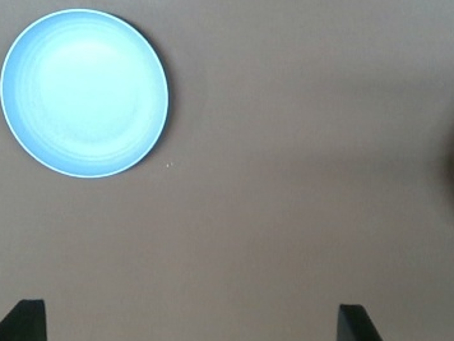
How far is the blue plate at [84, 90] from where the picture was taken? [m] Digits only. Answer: 0.603
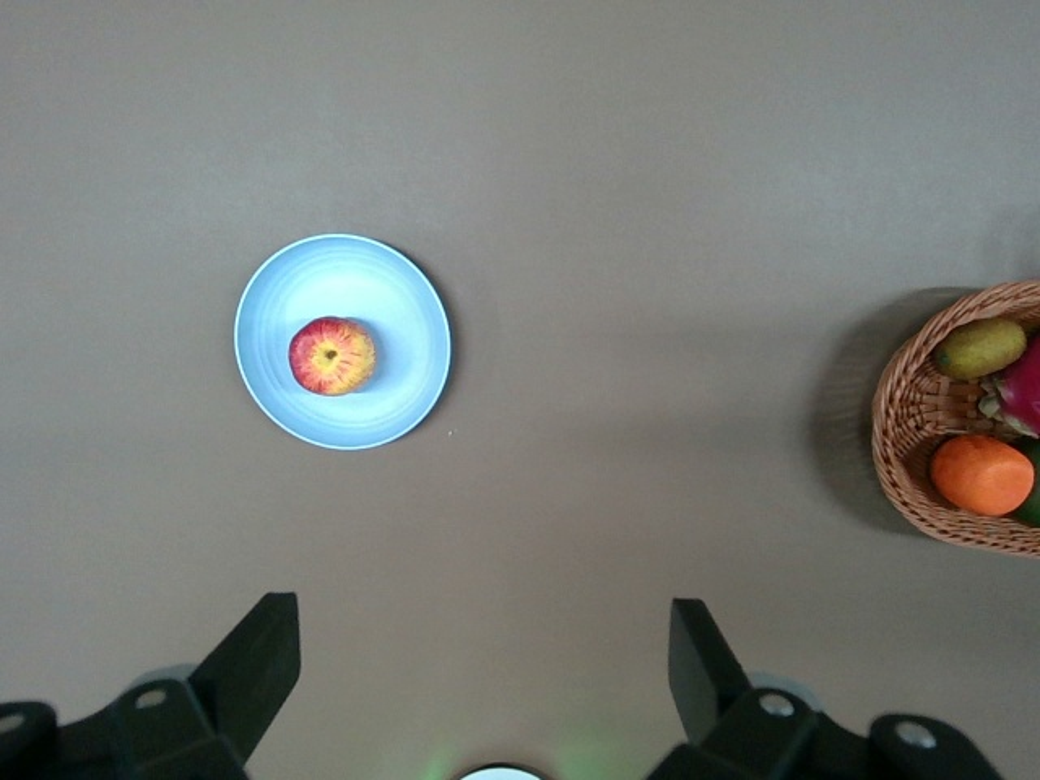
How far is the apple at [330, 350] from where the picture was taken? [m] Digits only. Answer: 0.538
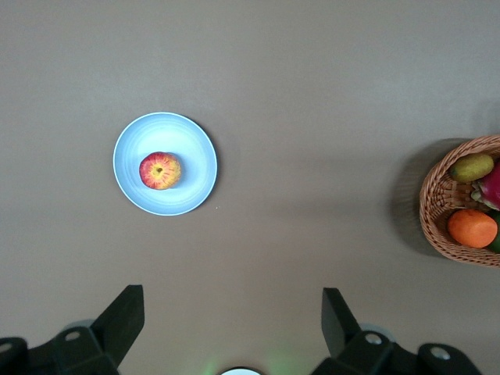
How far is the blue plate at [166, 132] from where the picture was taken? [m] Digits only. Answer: 0.584
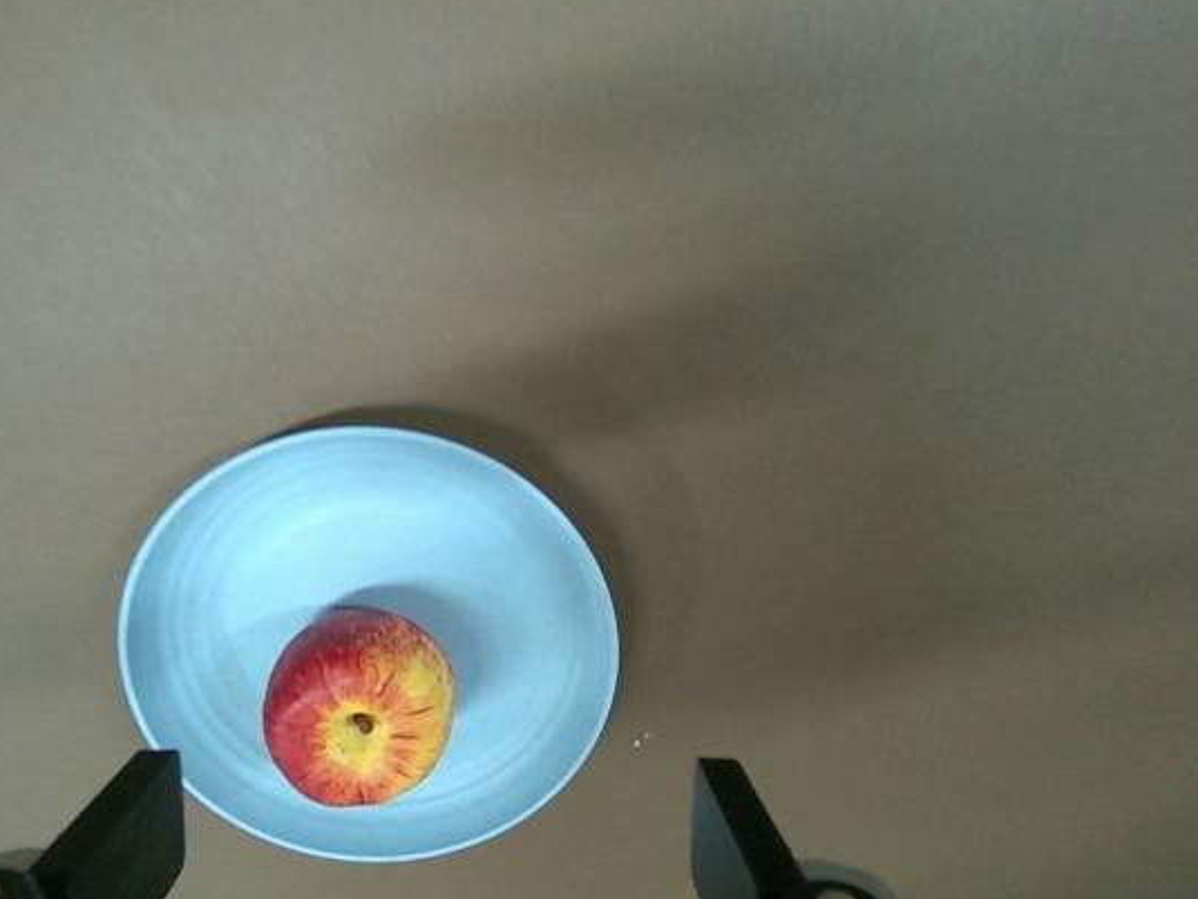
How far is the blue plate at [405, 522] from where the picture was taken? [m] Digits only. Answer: 0.349
